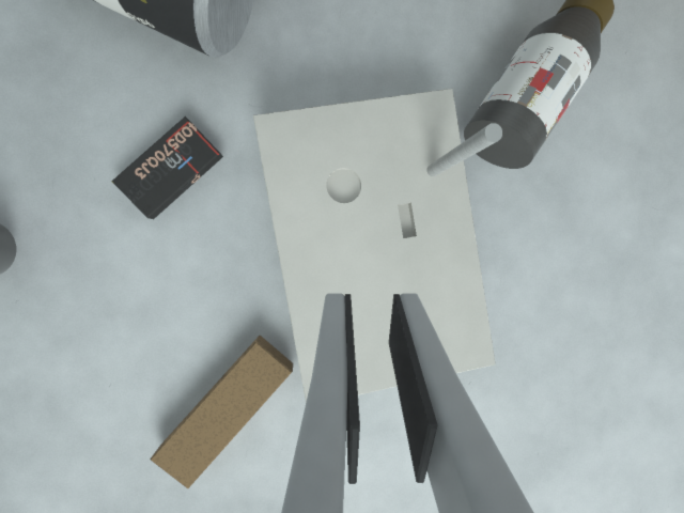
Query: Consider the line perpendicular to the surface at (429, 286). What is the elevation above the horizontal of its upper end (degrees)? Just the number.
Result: 90
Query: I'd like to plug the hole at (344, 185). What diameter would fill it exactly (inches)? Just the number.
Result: 0.8
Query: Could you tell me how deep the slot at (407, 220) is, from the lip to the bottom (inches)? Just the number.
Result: 0.2
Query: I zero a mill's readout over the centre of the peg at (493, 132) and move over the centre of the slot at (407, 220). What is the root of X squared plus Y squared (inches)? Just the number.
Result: 1.3
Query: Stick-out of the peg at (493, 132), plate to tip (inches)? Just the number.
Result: 2.5
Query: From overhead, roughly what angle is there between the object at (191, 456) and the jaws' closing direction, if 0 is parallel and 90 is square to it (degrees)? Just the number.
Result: 48
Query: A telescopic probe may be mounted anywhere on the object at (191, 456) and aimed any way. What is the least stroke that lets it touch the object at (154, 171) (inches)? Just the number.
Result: 3.9
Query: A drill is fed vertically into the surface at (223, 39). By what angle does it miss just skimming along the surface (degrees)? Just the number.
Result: 0
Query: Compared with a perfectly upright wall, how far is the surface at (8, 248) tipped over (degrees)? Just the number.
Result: 14
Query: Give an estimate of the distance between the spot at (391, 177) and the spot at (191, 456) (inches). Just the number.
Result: 8.1
